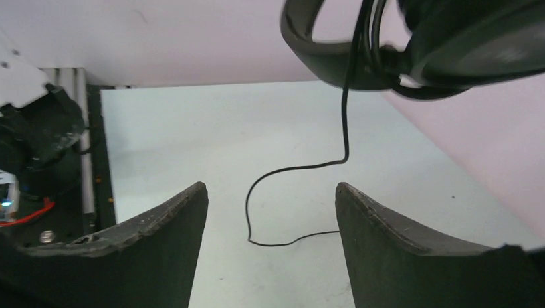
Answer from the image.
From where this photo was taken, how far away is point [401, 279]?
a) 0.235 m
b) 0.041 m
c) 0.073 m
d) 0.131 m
c) 0.073 m

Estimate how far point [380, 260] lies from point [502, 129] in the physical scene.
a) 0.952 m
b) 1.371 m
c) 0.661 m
c) 0.661 m

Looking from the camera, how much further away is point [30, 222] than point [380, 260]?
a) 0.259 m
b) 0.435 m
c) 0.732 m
a) 0.259 m

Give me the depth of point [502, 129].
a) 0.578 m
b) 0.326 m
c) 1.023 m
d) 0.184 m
a) 0.578 m

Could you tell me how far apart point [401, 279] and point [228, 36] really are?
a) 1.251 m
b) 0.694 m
b) 0.694 m

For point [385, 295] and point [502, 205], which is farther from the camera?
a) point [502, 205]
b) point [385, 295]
a) point [502, 205]

